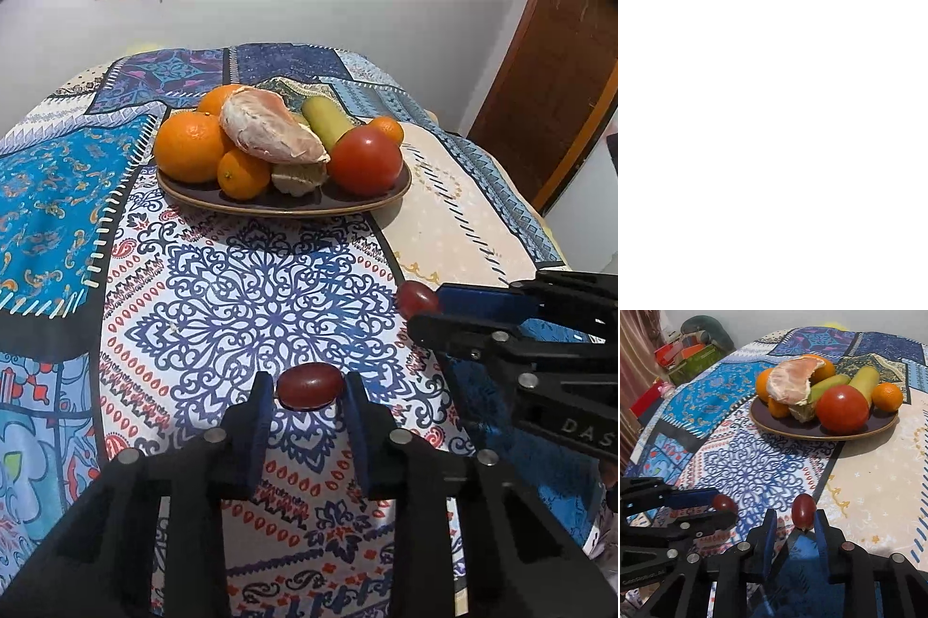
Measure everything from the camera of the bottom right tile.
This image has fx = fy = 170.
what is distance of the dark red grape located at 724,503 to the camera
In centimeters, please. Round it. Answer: 15
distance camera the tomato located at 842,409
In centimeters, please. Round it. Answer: 13
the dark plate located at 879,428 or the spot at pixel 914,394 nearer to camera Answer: dark plate located at 879,428
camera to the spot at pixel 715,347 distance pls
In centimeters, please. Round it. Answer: 122
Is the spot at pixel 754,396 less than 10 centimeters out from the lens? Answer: No
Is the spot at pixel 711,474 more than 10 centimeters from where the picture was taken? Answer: Yes
